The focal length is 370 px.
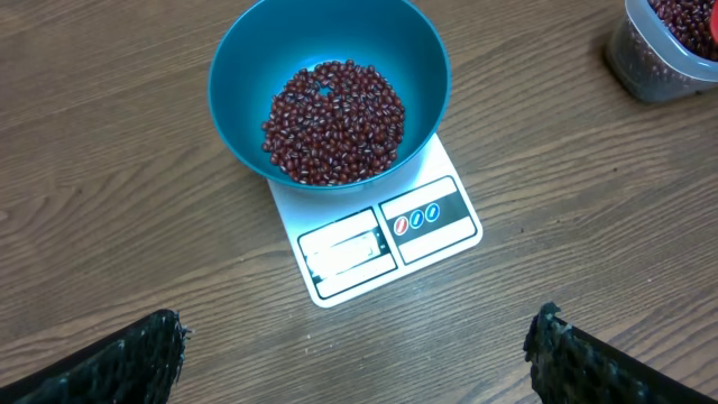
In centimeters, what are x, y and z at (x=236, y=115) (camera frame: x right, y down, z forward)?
(-9.4, -6.7, 27.5)

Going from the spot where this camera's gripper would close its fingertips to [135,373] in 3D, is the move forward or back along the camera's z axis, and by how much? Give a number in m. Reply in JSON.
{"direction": "back", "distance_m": 0.017}

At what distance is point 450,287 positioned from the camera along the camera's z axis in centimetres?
30.5

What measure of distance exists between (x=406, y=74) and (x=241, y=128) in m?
0.14

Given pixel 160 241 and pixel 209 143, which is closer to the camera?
pixel 160 241

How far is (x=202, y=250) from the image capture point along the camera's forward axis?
0.32 metres

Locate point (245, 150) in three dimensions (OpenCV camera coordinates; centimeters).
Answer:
(-8.3, -3.8, 26.4)

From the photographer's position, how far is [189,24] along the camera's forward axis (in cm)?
39.7

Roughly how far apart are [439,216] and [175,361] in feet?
0.79

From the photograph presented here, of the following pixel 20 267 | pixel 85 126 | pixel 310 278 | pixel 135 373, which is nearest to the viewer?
pixel 135 373

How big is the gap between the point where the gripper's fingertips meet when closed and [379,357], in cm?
21.6

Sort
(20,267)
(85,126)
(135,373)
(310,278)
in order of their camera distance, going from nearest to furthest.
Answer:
(135,373), (310,278), (20,267), (85,126)

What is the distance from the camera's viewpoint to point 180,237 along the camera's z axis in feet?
1.07

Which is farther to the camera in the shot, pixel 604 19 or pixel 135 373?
pixel 604 19

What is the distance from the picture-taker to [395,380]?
0.29m

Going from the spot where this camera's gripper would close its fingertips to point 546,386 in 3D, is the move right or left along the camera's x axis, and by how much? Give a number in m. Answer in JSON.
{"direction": "right", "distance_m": 0.047}

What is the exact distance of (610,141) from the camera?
1.111ft

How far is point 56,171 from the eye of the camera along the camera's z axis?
13.74 inches

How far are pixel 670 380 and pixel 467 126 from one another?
1.015 feet

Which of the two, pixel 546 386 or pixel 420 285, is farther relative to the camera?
pixel 420 285

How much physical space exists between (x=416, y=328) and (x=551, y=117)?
0.774 feet

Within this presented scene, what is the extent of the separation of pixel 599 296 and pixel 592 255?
3.4cm

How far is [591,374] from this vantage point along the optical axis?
0.238 feet

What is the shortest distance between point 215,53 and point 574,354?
268mm

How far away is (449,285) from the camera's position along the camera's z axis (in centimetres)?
30.5

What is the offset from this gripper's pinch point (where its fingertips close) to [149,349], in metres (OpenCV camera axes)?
(-0.047, 0.000, -0.013)

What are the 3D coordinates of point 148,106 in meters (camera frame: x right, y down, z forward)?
(-0.215, -0.099, 0.368)
